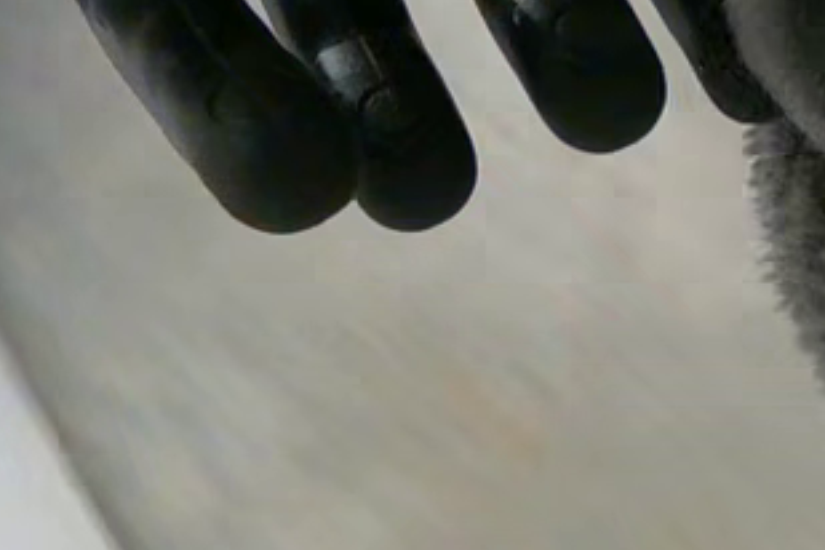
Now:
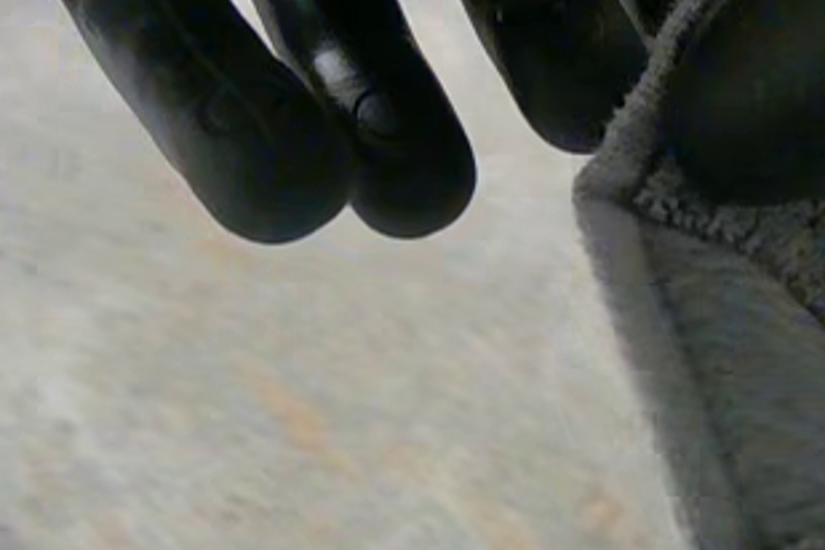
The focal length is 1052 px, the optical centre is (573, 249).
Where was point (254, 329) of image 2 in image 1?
[561, 540]
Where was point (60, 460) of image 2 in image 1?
out of view
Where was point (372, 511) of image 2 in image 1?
out of view
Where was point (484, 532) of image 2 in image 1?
out of view
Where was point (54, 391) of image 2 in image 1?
out of view
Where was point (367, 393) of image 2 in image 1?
out of view
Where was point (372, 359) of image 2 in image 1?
out of view
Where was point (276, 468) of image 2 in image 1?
out of view
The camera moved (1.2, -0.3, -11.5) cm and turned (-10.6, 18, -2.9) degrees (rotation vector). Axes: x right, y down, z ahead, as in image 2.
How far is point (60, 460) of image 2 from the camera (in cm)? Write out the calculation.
Same point in image 1: out of view, so can't triangulate
Depth ~ 72.0 cm
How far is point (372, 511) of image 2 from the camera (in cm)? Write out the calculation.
Same point in image 1: out of view, so can't triangulate
Depth ~ 69.4 cm
